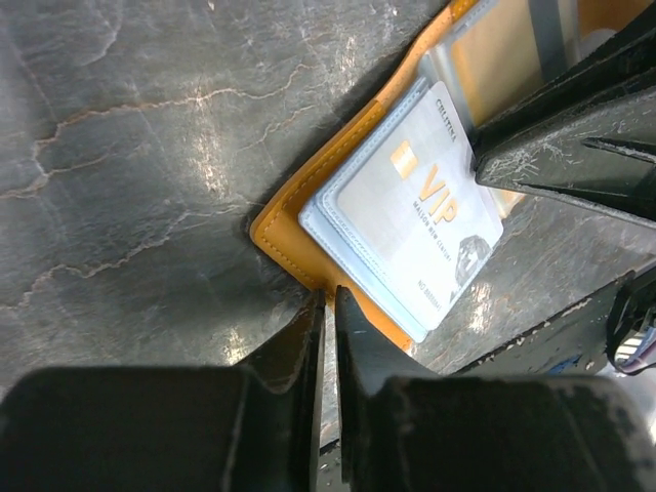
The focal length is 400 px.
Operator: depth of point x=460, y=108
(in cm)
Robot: Roughly 14.9 cm from the viewpoint.
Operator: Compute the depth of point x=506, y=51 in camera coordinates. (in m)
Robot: About 0.151 m from the camera.
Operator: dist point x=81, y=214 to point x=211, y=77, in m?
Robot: Roughly 0.047 m in a straight line.
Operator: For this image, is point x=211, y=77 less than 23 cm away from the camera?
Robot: Yes
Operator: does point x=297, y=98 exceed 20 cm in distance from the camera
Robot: No
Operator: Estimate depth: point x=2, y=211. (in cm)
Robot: 8.8 cm.
